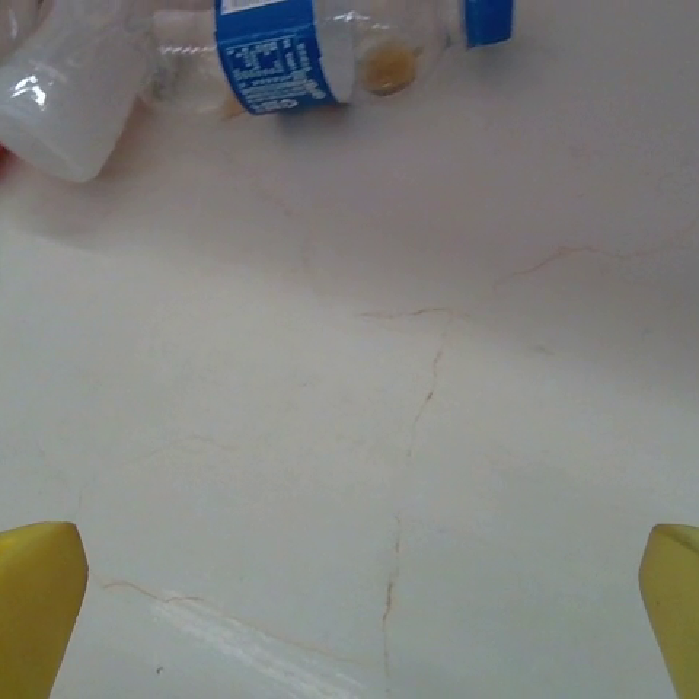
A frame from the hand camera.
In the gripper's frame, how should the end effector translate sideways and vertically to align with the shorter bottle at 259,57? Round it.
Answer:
4 cm left, 7 cm up.
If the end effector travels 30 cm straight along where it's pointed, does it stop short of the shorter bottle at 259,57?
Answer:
No.
